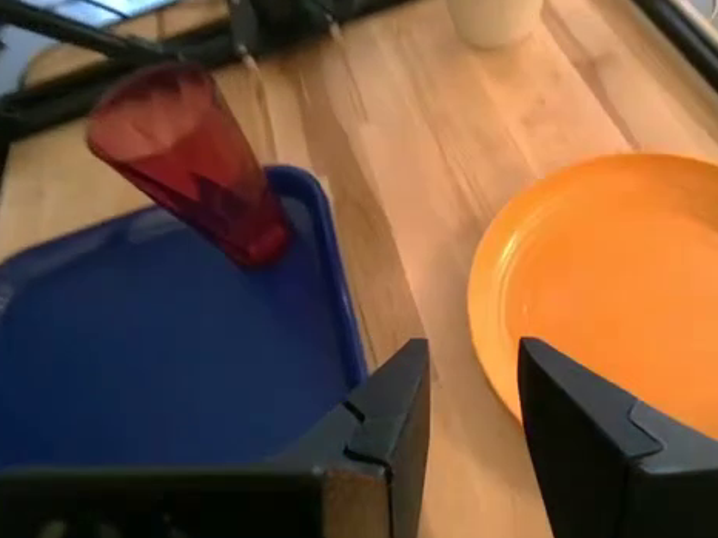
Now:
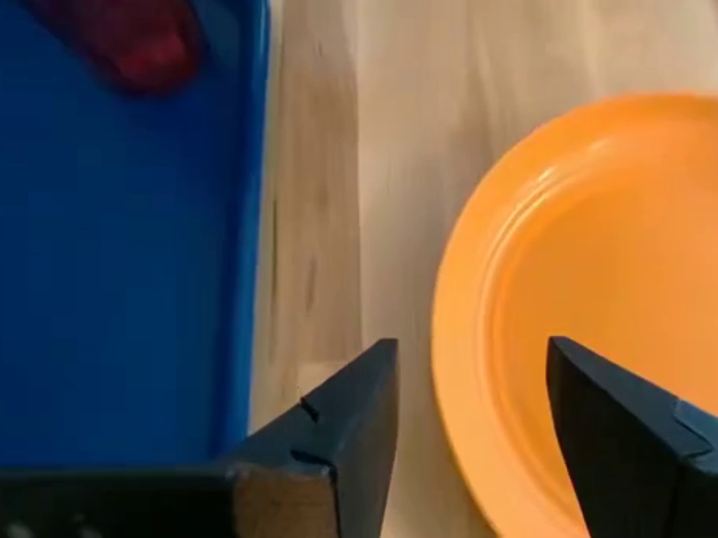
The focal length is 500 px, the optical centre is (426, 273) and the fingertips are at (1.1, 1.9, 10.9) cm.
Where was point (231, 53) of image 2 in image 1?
[307, 226]
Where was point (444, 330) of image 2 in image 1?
[481, 343]
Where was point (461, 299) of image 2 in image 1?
[487, 324]
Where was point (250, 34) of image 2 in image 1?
[318, 213]
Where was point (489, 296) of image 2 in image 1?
[505, 319]
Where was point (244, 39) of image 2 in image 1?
[315, 217]
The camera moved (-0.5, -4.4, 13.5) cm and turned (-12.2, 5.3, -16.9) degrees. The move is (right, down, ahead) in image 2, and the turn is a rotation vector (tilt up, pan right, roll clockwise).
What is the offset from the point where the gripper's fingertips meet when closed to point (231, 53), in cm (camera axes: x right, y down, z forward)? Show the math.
Same point in image 1: (307, 226)
Lens distortion: small
With the camera's turn undone = (307, 226) rotated by (12.2, -5.3, 16.9) degrees = (287, 70)
Disparity in x = 287 - 231 = 56 px
Pixels from centre = 287 - 426 = -139 px
Depth = (focal length * move right - pixels from centre * move ahead) / disparity = (500 * (-0.5) - (-139) * 13.5) / 56 = (-250 - (-1876.5)) / 56 = 1626.5 / 56 = 29.0 cm
Right of the camera ≈ -11.5 cm
Down from the camera ≈ -13.0 cm
From the fingertips = (right, down, depth) - fingertips = (-11.5, -13.0, 29.0) - (1.1, 1.9, 10.9) = (-12.6, -14.9, 18.1) cm
Between the fingers? no
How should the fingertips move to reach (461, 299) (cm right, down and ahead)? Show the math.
Same point in image 1: (487, 324)
Lens distortion: small
With the camera's turn undone = (487, 324) rotated by (12.2, -5.3, 16.9) degrees = (439, 227)
Disparity in y = 227 - 299 = -72 px
Pixels from centre = 227 - 273 = -46 px
Depth = (focal length * move down - pixels from centre * move ahead) / disparity = (500 * (-4.4) - (-46) * 13.5) / (-72) = (-2200 - (-621)) / (-72) = -1579 / (-72) = 21.9 cm
Right of the camera = (x - centre x) * depth / focal length = (461 - 426) * 21.9 / 500 = 1.5 cm
Down from the camera = (y - centre y) * depth / focal length = (299 - 273) * 21.9 / 500 = 1.1 cm
From the fingertips = (right, down, depth) - fingertips = (1.5, 1.1, 21.9) - (1.1, 1.9, 10.9) = (0.4, -0.8, 11.0) cm
Between the fingers? no
